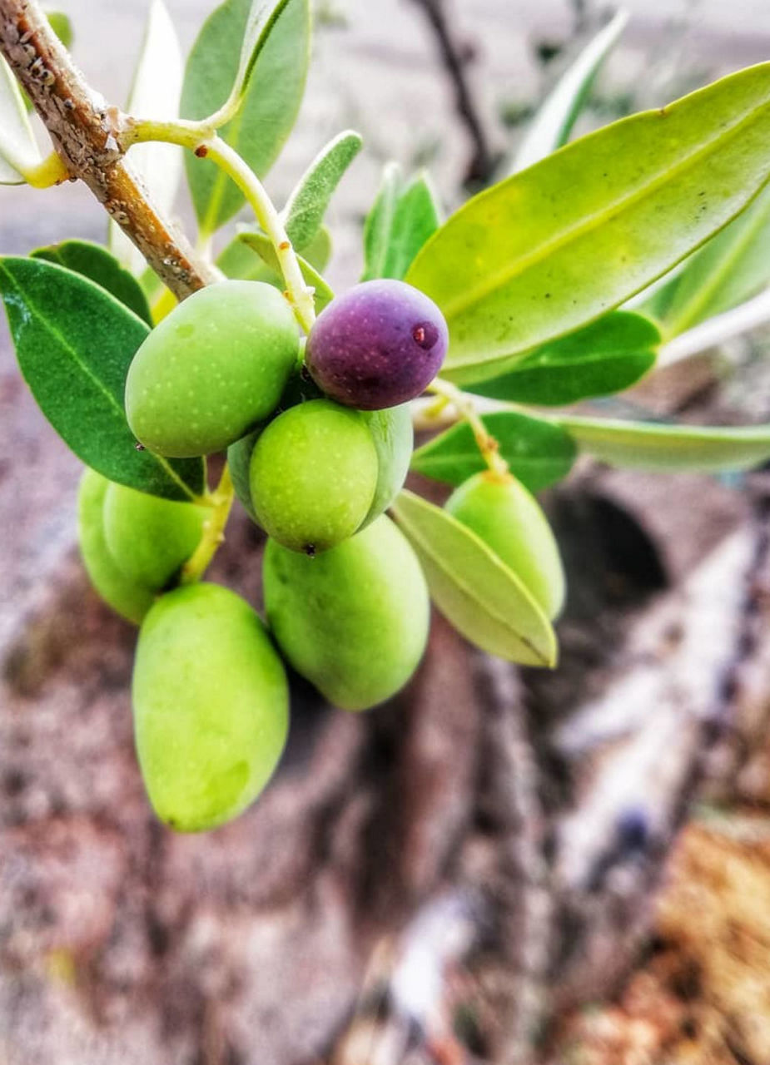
Do you know how wide the olive stem located at x=246, y=186 is (centimeters)? Digits only.
=> 0.2
How far should the jaws open to grab the ripening olive located at x=206, y=707 (centimeters)? Digits only.
=> 1.6
depth from camera for the ripening olive located at x=206, y=707
Give it in centimeters. Digits only.
=> 11.8
Out of the olive stem located at x=246, y=186 and the pale green leaf underside located at x=476, y=585, which is closer in?
=> olive stem
Can I get the width of the pale green leaf underside located at x=476, y=585 (centimeters)? Digits only.
=> 0.9
